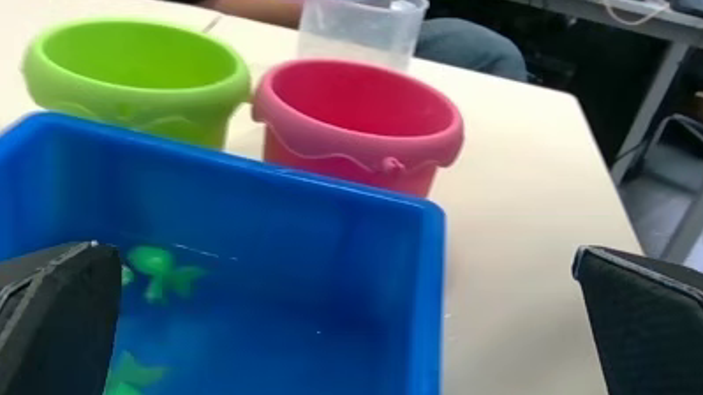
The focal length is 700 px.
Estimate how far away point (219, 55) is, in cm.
44.6
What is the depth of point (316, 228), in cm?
33.9
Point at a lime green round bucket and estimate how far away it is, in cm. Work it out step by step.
Pixel: (177, 97)
Edges: (31, 47), (244, 100)
Size in pixels = √((244 − 31)² + (100 − 47)²) = 219 px
Physical size ≈ 11.9 cm
Depth = focal length × physical size ÷ size in pixels = 700 × 11.9 ÷ 219 = 38.0 cm
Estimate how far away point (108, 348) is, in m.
0.095
